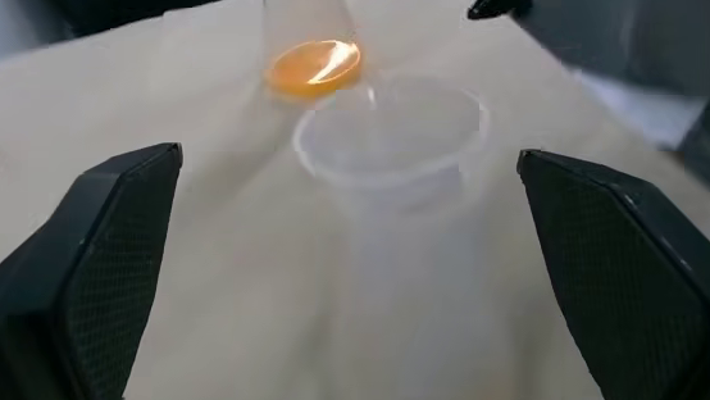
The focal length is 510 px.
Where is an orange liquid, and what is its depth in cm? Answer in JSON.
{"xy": [312, 64], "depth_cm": 47.4}
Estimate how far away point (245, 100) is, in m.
0.504
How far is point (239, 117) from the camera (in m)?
0.481
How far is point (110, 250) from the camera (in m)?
0.067
